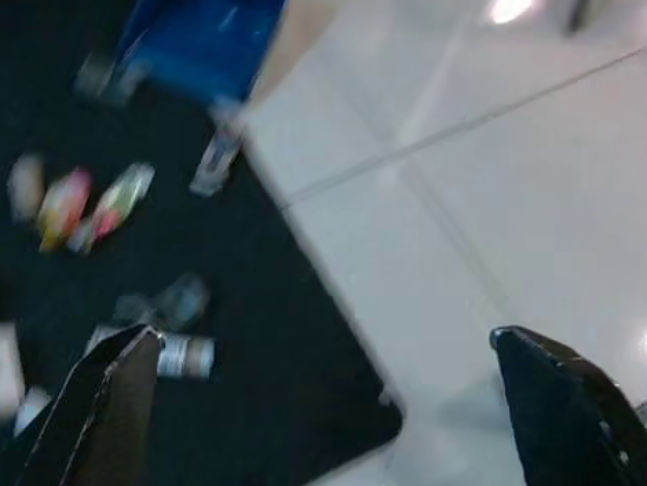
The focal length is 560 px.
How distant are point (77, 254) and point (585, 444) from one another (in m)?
0.857

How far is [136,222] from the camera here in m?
0.878

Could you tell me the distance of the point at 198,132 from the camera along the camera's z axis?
966 millimetres

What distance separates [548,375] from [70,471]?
0.244 feet

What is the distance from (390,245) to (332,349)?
20.3cm

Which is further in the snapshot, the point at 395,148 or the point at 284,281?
the point at 395,148

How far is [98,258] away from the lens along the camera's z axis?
838mm

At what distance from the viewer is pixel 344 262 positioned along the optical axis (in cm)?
89.4

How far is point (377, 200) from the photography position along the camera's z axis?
95.6cm

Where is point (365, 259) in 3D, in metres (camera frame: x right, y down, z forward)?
(0.065, 0.028, 0.899)

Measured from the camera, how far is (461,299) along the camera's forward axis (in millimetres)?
880

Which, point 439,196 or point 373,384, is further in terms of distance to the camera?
point 439,196

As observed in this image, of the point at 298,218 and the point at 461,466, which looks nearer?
the point at 461,466

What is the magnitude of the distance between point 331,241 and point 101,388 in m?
0.832

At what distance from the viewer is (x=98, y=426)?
73 mm

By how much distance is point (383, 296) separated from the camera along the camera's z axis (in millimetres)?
871

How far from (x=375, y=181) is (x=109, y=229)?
1.464 feet

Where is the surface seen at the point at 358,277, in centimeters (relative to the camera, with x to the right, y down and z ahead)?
(5.3, 5.6, 88.2)

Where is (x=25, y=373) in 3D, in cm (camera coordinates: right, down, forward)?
(-42.0, 18.4, 74.8)

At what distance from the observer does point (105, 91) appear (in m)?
0.973

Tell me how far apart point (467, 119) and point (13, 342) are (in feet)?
2.791
